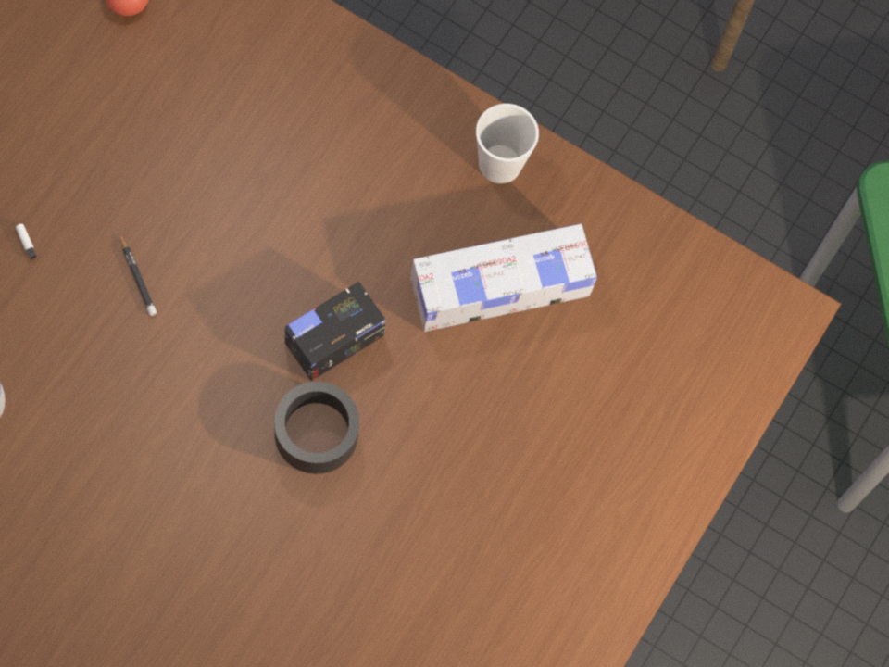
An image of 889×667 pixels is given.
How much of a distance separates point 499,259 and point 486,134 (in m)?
0.177

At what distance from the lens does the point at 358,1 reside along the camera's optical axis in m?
3.827

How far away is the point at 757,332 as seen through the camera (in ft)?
8.890

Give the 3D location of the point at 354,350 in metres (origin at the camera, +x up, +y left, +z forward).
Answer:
(-0.021, 0.109, 2.648)

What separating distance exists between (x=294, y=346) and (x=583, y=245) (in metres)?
0.371

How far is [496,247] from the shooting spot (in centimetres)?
265.0

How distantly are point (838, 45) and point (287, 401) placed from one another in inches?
65.19

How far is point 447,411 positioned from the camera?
2648 millimetres

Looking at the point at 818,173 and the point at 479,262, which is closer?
the point at 479,262

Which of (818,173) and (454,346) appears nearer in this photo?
(454,346)

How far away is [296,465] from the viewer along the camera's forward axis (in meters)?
2.596

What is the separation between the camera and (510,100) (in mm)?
3784

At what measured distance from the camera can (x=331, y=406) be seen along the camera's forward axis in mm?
2637

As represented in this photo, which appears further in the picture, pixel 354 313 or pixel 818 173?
pixel 818 173

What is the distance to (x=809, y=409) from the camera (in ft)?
11.929

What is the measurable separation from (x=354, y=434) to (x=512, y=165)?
1.272 ft

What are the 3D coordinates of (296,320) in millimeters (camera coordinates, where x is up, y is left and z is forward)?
(16, 175, 2607)
